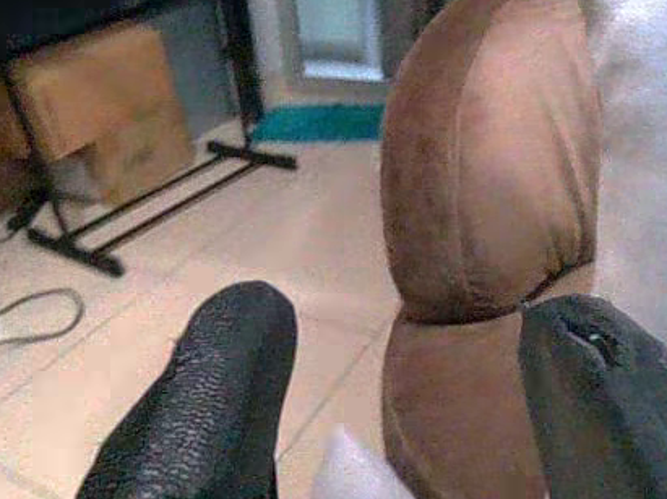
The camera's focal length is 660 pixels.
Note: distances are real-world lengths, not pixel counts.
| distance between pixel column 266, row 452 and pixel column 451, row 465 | 21.1 in |
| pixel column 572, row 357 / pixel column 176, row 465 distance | 1.9 in |
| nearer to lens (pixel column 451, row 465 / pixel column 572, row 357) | Pixel column 572, row 357 |
